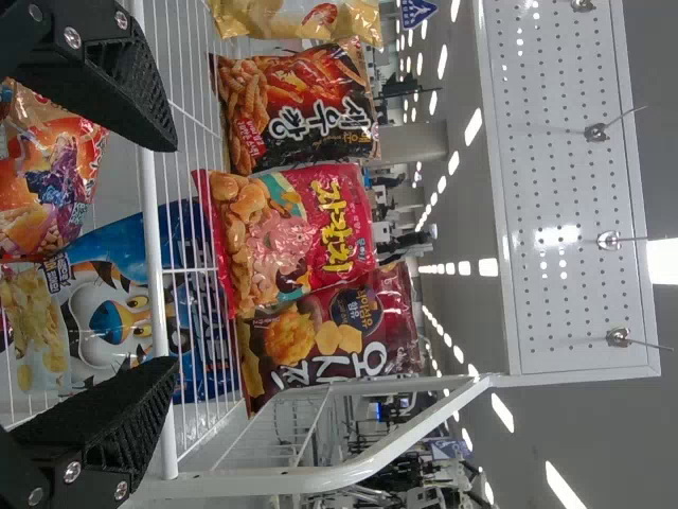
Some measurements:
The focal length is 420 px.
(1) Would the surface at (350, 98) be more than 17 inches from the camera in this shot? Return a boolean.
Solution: true
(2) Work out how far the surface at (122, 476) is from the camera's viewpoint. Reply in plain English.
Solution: Maybe 4.2 inches.
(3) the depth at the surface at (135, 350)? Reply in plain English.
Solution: It's 20.6 inches away.
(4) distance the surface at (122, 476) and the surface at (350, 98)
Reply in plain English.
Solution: Close to 20.3 inches.
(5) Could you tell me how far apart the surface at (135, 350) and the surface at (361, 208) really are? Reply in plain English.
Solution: Close to 13.5 inches.
